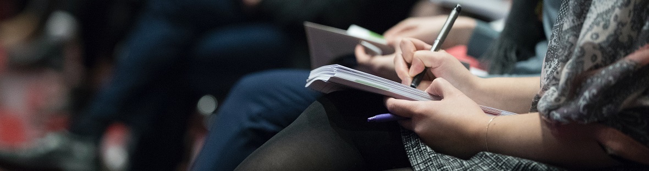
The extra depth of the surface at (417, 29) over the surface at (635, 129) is 57 centimetres.
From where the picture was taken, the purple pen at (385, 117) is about 109 centimetres away.
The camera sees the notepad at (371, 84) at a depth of 107 centimetres.
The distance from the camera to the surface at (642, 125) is 94 centimetres.
